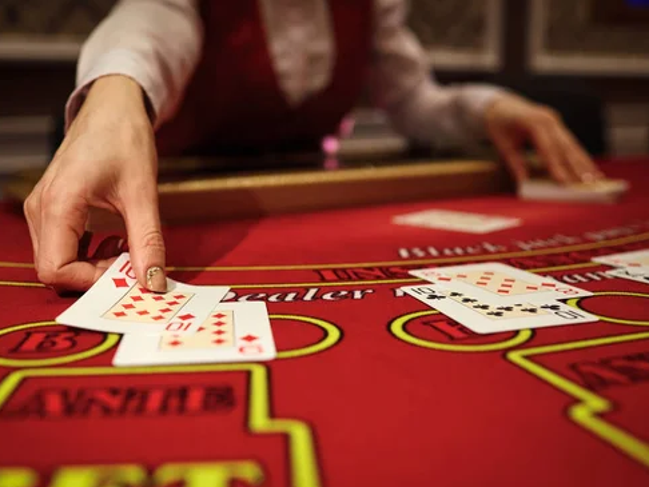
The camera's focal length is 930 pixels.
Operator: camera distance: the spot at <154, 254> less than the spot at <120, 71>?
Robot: yes
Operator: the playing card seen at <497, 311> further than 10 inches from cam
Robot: yes
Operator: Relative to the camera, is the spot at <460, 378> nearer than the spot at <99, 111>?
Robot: yes
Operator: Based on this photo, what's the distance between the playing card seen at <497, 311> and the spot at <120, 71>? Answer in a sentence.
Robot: distance from the playing card seen at <497, 311> to the spot at <120, 71> is roughly 12 inches
